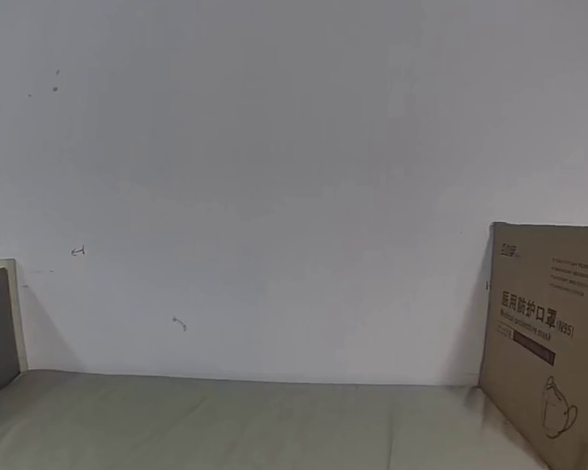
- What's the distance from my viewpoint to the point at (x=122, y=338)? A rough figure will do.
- 118 centimeters
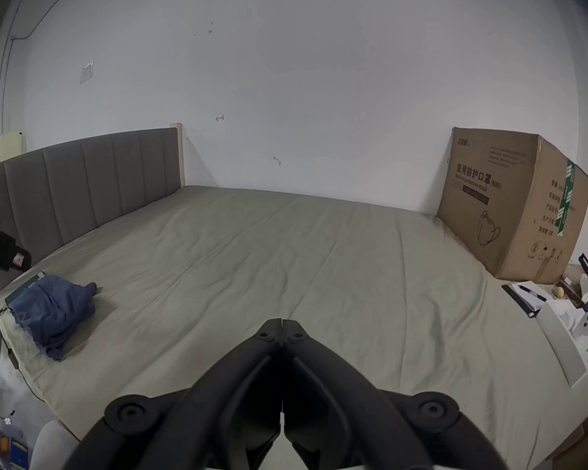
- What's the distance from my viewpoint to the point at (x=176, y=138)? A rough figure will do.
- 103 centimeters
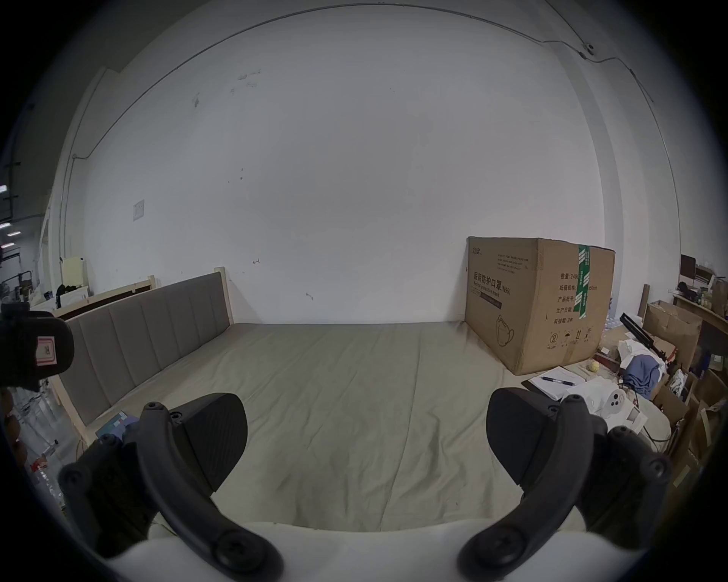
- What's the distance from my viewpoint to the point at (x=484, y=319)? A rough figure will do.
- 95 centimeters
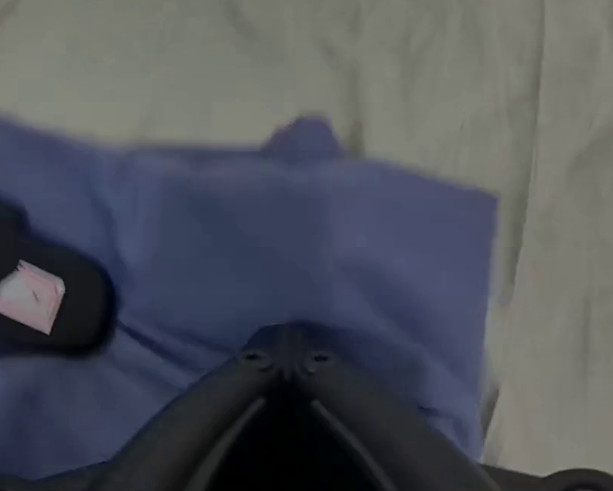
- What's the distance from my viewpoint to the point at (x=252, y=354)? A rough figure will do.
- 10 centimeters
